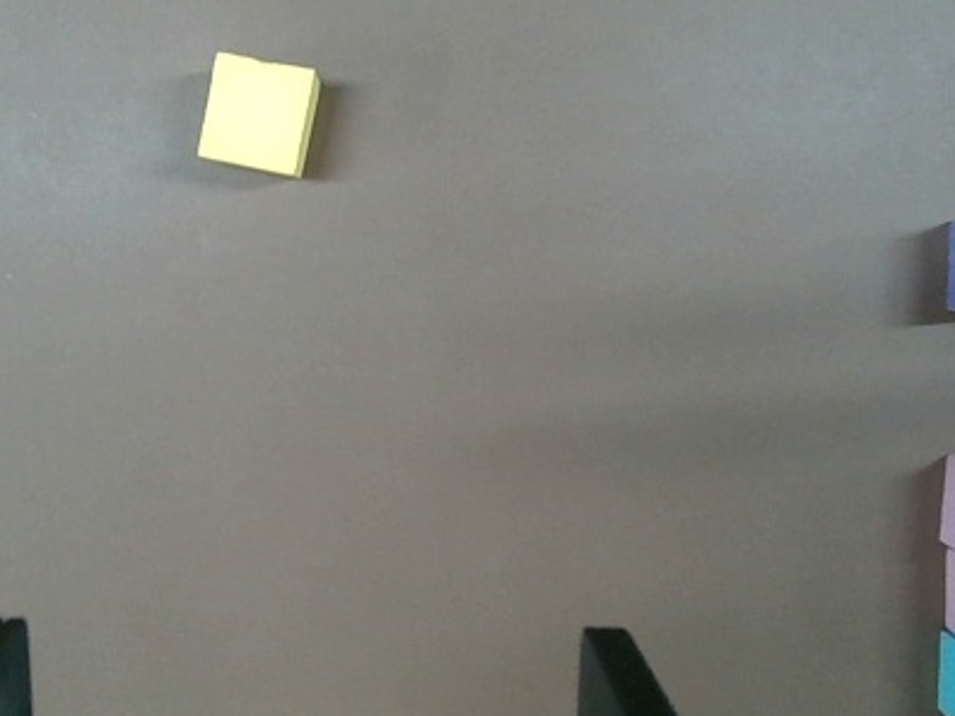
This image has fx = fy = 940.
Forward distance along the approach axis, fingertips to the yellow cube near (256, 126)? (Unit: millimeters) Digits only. 403
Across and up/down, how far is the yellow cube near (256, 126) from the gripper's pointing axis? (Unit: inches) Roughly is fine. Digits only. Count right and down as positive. (-2, -6)
